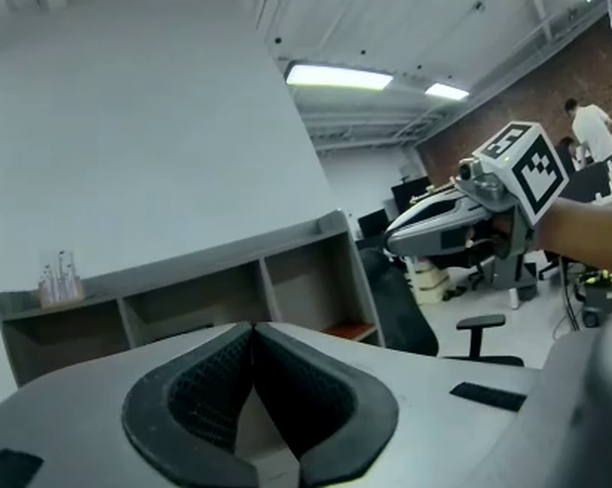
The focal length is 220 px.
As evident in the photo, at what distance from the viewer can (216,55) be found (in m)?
0.644

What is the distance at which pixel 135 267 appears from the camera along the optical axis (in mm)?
465

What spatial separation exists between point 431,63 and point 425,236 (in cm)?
366.1

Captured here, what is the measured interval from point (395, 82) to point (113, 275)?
11.034ft

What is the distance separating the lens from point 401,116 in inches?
138.74

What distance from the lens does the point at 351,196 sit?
13.106 ft

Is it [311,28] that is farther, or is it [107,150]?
[311,28]

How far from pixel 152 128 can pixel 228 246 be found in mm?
442

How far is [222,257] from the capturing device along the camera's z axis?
0.576 meters

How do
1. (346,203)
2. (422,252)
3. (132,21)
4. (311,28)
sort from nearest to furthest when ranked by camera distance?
(422,252), (132,21), (311,28), (346,203)

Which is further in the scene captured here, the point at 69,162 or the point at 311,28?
the point at 311,28

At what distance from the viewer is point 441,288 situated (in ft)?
9.469

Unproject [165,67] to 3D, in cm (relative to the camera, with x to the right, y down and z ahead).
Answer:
(-46.9, -63.7, 54.3)

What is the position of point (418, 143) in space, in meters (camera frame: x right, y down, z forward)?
(2.705, -2.233, 4.900)

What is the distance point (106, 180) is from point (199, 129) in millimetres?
327

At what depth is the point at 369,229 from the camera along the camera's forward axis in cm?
328.6

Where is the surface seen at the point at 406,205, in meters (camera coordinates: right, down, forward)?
(1.837, -0.659, 4.076)

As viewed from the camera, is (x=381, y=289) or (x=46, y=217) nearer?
(x=46, y=217)

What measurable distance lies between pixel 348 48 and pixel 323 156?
2.100 meters

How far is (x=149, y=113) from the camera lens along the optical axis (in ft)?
1.673

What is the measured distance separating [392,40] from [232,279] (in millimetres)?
2820

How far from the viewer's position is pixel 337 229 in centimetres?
63.1

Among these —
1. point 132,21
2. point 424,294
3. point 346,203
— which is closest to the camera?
point 132,21
